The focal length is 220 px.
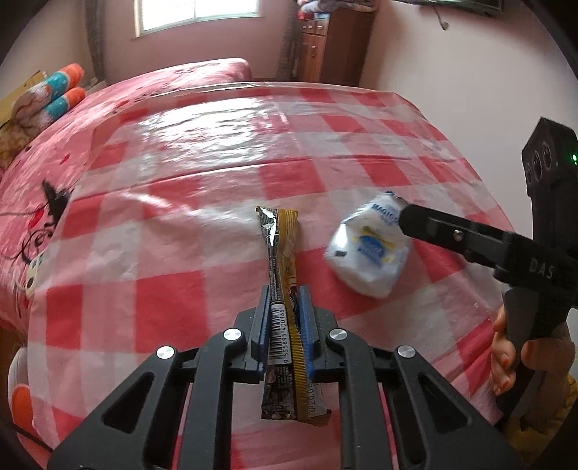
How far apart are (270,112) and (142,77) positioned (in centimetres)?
153.8

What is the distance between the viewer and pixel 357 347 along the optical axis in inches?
2.66

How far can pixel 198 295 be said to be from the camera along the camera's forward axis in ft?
0.444

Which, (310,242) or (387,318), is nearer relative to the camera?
(387,318)

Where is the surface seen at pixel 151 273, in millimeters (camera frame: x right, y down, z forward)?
(-98, 27, 139)

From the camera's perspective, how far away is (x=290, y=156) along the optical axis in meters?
0.227

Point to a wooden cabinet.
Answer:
(332,43)

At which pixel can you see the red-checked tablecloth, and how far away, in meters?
[166,224], 0.164 meters

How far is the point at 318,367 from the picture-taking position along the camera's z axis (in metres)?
0.064

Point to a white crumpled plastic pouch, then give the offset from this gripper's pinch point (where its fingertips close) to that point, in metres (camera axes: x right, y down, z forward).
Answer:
(369, 250), offset (0.055, -0.026, 0.009)

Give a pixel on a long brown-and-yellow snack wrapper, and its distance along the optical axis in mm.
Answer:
(280, 260), 134 mm

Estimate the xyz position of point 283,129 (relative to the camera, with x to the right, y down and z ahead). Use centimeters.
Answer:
(-0.3, -13.6, 26.1)

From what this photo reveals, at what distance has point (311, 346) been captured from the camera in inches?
2.87

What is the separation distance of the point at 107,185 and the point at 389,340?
0.997 feet

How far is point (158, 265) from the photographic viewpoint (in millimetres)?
144

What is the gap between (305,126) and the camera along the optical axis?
27.1 centimetres

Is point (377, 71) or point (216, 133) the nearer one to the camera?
point (216, 133)

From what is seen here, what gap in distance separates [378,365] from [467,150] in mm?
904

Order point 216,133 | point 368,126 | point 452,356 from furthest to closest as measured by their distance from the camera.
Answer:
1. point 368,126
2. point 216,133
3. point 452,356

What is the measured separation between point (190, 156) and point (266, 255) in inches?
5.87

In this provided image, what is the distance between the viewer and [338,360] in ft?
0.220
